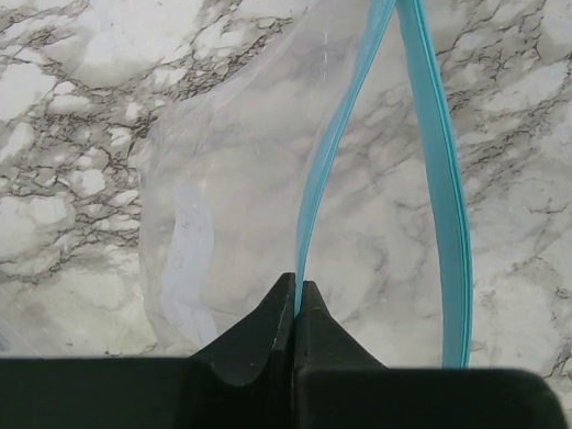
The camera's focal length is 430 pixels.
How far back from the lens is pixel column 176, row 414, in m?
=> 0.035 m.
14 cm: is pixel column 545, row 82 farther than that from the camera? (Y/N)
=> Y.
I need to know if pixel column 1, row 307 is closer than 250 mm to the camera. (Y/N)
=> N.
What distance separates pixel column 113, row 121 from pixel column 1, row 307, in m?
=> 0.187 m.
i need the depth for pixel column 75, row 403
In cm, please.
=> 3.1 cm.
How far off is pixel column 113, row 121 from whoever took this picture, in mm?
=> 373 mm.
